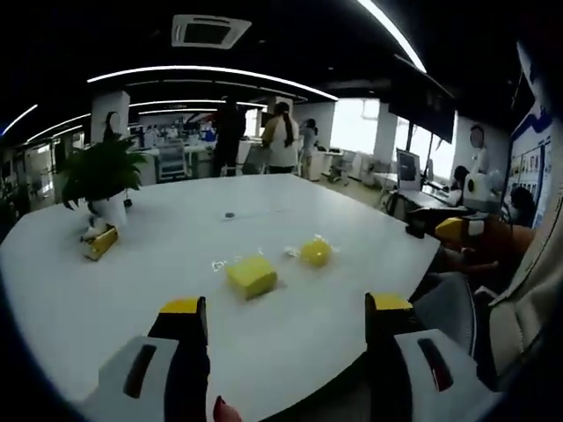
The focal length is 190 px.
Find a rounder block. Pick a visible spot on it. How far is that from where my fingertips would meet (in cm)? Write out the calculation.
Where the fingertips would meet: at (281, 282), depth ≈ 12.4 cm
Rounder block: at (317, 252), depth ≈ 45.4 cm
Ahead = object depth - fingertip depth = 45.4 - 12.4 = 33.0 cm
Right of the fingertips ≈ 8.2 cm
Down from the fingertips ≈ 5.4 cm
Distance = √(ahead² + right² + down²) = √(33.0² + 8.2² + 5.4²) = 34.4 cm
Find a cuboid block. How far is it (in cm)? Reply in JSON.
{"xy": [251, 274], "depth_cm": 35.0}
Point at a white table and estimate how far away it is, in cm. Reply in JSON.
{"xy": [133, 272], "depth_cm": 31.8}
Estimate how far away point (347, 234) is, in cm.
63.0
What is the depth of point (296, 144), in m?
2.250
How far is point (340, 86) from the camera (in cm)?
399.3
